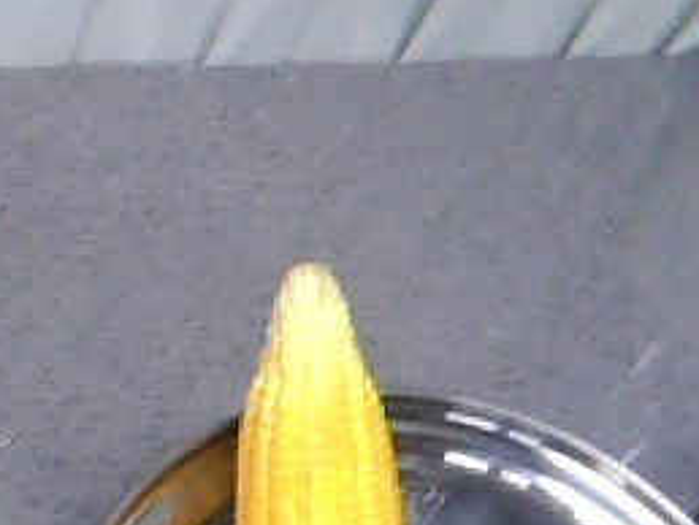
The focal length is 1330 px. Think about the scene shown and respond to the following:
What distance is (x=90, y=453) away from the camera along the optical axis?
0.512 meters

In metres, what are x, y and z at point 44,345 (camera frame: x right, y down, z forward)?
(-0.121, 0.033, 0.539)

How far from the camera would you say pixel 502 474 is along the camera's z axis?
16.39 inches

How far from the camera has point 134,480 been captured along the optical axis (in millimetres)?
511

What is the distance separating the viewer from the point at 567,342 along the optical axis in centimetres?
67.7

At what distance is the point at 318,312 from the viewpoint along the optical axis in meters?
0.352

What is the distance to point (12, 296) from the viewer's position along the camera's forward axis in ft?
1.800

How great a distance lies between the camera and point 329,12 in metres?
0.718

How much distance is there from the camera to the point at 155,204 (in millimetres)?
620

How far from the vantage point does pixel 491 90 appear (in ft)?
2.623

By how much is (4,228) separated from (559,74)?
39.7 centimetres

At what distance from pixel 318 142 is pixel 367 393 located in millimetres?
364

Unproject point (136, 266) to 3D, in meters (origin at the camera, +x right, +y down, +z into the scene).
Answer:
(-0.092, 0.002, 0.588)

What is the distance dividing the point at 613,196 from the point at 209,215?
0.874 ft

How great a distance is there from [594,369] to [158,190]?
235 mm

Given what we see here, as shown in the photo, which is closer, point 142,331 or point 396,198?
point 142,331

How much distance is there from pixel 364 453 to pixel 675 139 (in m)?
0.551

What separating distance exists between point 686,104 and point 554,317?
0.261m

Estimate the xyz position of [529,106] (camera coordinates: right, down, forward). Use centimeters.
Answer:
(10.9, -9.4, 80.9)
